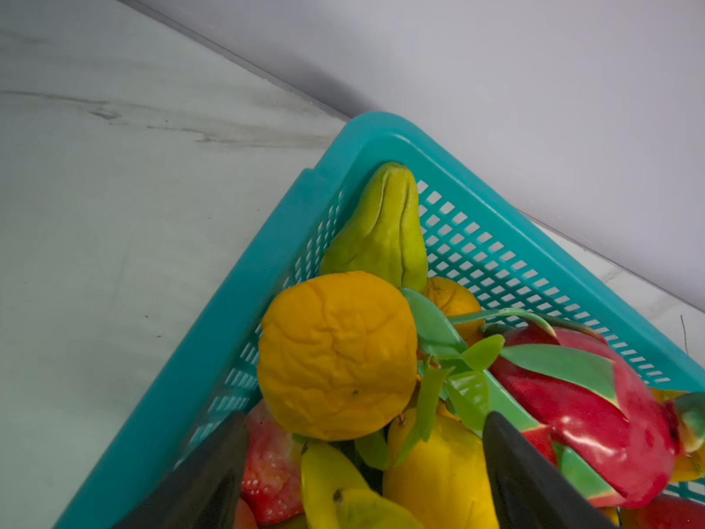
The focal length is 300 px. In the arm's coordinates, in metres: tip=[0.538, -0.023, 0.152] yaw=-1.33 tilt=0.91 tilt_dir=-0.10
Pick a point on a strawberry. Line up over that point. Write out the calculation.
Strawberry: pixel (272, 471)
Spot straight below the gripper: (346, 426)
Gap right in the picture ≈ -0.016 m
Gap up in the picture ≈ -0.024 m
Picture right, in the arm's axes = (cos(yaw), sin(yaw)) = (cos(-1.33), sin(-1.33)) = (0.238, -0.971)
Picture up, in the arm's axes = (-sin(yaw), cos(yaw)) = (0.971, 0.238)
Move = gap right × picture right + gap up × picture up = -0.016 × (0.238, -0.971) + (-0.024) × (0.971, 0.238) = (-0.027, 0.010) m
Target = tip + move = (0.538, -0.023) + (-0.027, 0.010) = (0.511, -0.013) m
Length of the move = √((-0.027)² + 0.010²) = 0.029 m
Lined up before the move (within 0.02 m)? 0.029 ≥ 0.02, so no
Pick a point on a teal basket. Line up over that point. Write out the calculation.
Teal basket: pixel (489, 248)
Spot straight below the gripper: (346, 426)
Gap right in the picture ≈ 0.108 m
Gap up in the picture ≈ 0.092 m
Picture right, in the arm's axes = (cos(yaw), sin(yaw)) = (cos(-1.33), sin(-1.33)) = (0.238, -0.971)
Picture up, in the arm's axes = (-sin(yaw), cos(yaw)) = (0.971, 0.238)
Move = gap right × picture right + gap up × picture up = 0.108 × (0.238, -0.971) + 0.092 × (0.971, 0.238) = (0.115, -0.083) m
Target = tip + move = (0.538, -0.023) + (0.115, -0.083) = (0.653, -0.106) m
Length of the move = √(0.115² + (-0.083)²) = 0.142 m
Lined up before the move (within 0.02 m)? 0.142 ≥ 0.02, so no
